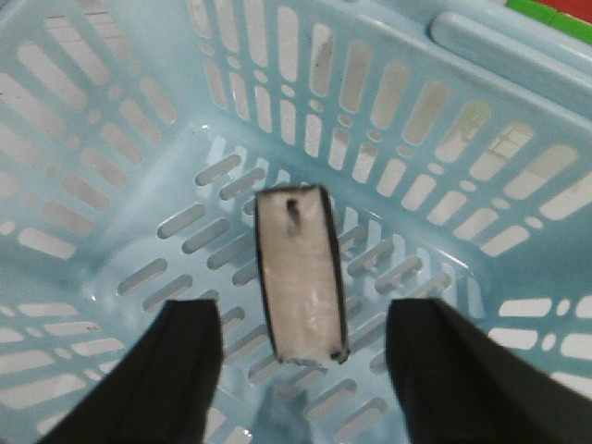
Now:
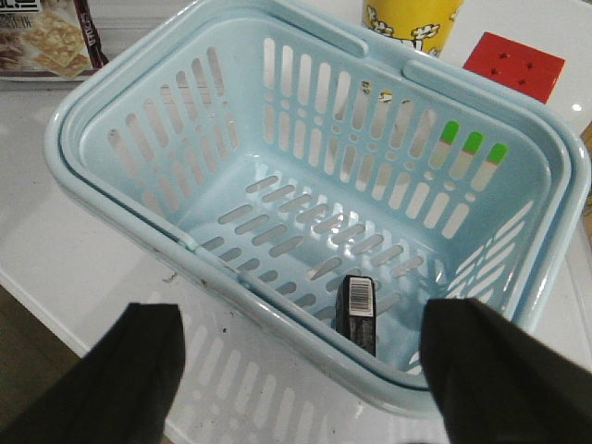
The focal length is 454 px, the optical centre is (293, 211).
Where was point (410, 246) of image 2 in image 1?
[432, 258]
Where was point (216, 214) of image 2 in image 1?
[155, 222]
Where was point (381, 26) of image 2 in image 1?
out of view
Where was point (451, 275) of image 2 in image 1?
[493, 309]
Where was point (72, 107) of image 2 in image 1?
out of view
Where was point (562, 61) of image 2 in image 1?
out of view
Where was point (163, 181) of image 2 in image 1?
[52, 206]
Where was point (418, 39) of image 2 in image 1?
out of view
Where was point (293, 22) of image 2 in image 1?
out of view
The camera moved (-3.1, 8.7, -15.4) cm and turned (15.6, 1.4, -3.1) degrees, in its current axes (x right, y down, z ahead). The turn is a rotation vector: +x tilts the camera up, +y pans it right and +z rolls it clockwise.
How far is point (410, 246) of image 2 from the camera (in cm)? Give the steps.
In image 1: (432, 258)
Lens distortion: small
Corrected for the turn = (432, 258) rotated by (-15.6, -1.4, 3.1) degrees = (423, 397)
Shift in y = 397 - 246 = 151 px
Pixels from centre = 397 - 211 = 186 px
Depth = (focal length * move down - pixels from centre * move ahead) / shift = (454 * 8.7 - 186 * (-15.4)) / 151 = (3949.8 - (-2864.4)) / 151 = 6814.2 / 151 = 45.1 cm
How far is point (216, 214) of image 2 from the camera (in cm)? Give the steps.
In image 1: (155, 222)
Lens distortion: small
Corrected for the turn = (155, 222) rotated by (-15.6, -1.4, 3.1) degrees = (133, 342)
Shift in y = 342 - 214 = 128 px
Pixels from centre = 342 - 211 = 131 px
Depth = (focal length * move down - pixels from centre * move ahead) / shift = (454 * 8.7 - 131 * (-15.4)) / 128 = (3949.8 - (-2017.4)) / 128 = 5967.2 / 128 = 46.6 cm
